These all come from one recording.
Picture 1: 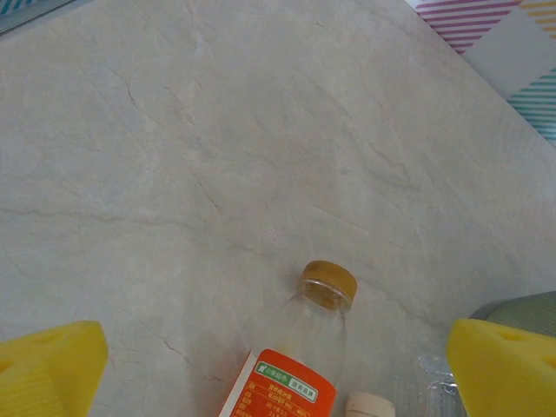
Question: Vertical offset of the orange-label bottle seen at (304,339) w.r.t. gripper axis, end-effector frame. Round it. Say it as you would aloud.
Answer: Down twelve centimetres.

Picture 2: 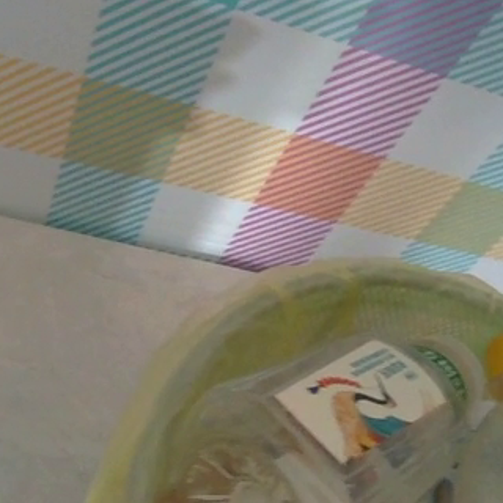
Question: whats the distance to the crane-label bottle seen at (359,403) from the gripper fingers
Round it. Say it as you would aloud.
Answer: Eleven centimetres.

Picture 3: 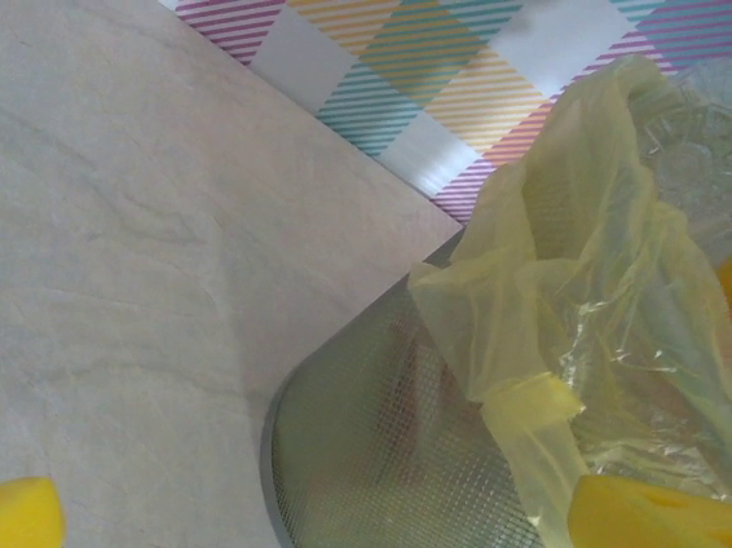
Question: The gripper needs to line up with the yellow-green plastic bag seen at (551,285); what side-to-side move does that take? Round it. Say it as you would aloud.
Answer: Right seven centimetres.

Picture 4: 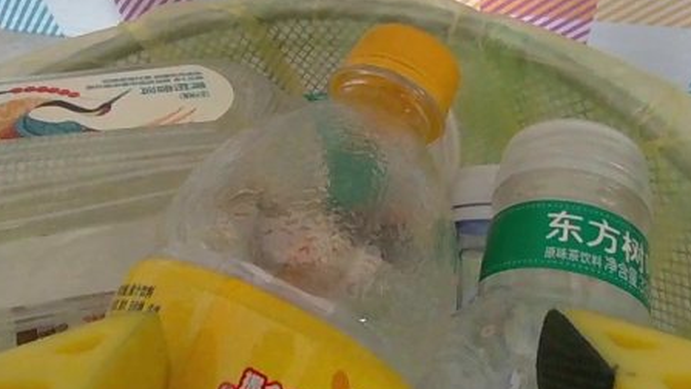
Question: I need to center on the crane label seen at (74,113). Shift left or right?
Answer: Left.

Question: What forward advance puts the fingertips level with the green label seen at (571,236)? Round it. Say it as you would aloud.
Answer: Four centimetres.

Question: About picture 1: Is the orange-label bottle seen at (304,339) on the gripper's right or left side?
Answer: Right.

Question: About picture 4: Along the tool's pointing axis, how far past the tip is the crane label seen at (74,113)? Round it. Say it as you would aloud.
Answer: Seven centimetres.

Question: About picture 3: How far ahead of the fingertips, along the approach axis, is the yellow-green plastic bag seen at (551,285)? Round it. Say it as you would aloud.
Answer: Six centimetres.

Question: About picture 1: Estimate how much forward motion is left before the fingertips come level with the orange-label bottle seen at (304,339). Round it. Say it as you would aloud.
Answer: Eleven centimetres.

